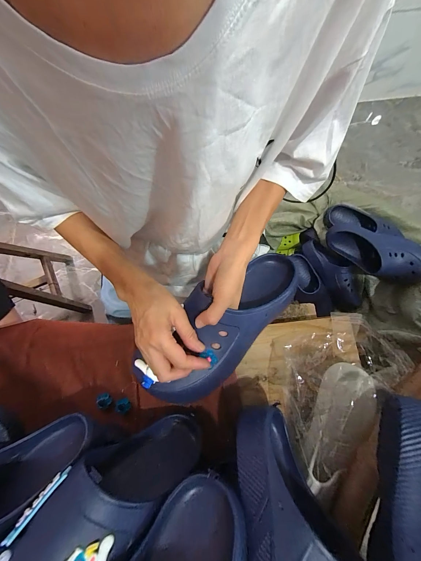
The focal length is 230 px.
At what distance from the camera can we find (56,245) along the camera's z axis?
4.031ft

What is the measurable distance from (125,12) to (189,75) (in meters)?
0.043

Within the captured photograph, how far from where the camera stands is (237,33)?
146mm

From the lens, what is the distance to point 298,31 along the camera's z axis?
0.164 metres

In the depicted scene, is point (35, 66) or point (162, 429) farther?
point (162, 429)

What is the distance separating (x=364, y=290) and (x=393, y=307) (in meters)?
0.101

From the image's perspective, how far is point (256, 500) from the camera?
23.3 cm

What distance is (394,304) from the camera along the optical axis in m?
0.797

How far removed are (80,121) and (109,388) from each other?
0.386 m

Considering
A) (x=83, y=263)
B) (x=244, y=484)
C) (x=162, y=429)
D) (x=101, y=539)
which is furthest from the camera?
(x=83, y=263)

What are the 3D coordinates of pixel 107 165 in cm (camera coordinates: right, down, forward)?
(-9.5, -10.6, 21.4)

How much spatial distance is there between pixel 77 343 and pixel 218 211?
0.354m

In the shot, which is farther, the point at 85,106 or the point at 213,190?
the point at 213,190

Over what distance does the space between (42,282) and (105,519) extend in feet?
3.293

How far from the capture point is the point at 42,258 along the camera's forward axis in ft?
3.193

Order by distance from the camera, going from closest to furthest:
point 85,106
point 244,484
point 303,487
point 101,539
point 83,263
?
1. point 85,106
2. point 101,539
3. point 244,484
4. point 303,487
5. point 83,263

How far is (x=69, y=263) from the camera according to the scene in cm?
116.6

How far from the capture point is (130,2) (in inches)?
4.77

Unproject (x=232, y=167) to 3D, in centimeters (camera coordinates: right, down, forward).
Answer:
(2.3, -11.3, 23.1)

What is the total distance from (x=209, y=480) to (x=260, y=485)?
5.6 centimetres

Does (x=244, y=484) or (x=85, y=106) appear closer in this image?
(x=85, y=106)

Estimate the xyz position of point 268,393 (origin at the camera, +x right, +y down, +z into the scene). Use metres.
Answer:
(0.098, 0.192, 0.390)

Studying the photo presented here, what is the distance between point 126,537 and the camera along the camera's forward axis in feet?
0.718
